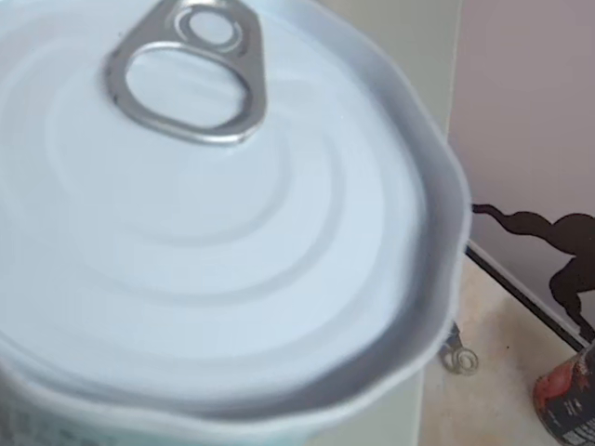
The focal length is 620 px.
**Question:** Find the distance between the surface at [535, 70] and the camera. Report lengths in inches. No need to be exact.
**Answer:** Roughly 27 inches

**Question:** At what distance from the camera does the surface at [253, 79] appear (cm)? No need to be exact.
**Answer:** Roughly 11 centimeters

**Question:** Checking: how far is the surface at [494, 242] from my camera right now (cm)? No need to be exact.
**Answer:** Roughly 78 centimeters

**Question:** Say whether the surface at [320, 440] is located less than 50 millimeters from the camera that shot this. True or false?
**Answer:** False

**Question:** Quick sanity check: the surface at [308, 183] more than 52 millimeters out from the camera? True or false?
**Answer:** True

